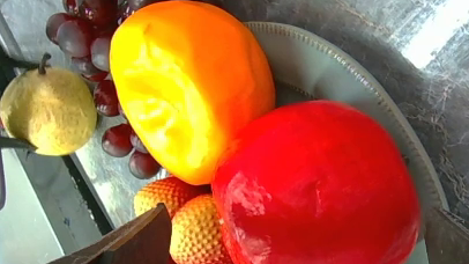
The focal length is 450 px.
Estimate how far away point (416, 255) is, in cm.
19.2
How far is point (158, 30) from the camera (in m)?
0.181
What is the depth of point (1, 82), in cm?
52.2
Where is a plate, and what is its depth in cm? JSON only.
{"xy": [311, 68], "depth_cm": 20.3}
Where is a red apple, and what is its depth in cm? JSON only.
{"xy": [317, 197], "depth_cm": 14.8}
